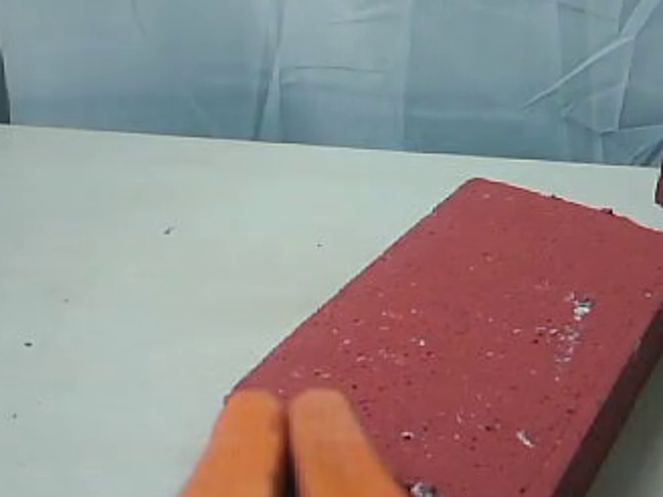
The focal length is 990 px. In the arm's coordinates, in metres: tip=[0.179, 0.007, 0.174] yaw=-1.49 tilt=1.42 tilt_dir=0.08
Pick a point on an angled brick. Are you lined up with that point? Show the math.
Angled brick: pixel (504, 342)
Where the gripper would land if lowered straight down: below the image
Error right in the image ≈ 0.101 m
Error up in the image ≈ 0.239 m
Image right, in the arm's axes = (cos(yaw), sin(yaw)) = (cos(-1.49), sin(-1.49)) = (0.081, -0.997)
Image up, in the arm's axes = (-sin(yaw), cos(yaw)) = (0.997, 0.081)
Move = error right × image right + error up × image up = 0.101 × (0.081, -0.997) + 0.239 × (0.997, 0.081) = (0.246, -0.081) m
Target = tip + move = (0.179, 0.007) + (0.246, -0.081) = (0.425, -0.074) m
Length of the move = √(0.246² + (-0.081)²) = 0.259 m
Lined up (within 0.02 m)? 0.259 ≥ 0.02, so no
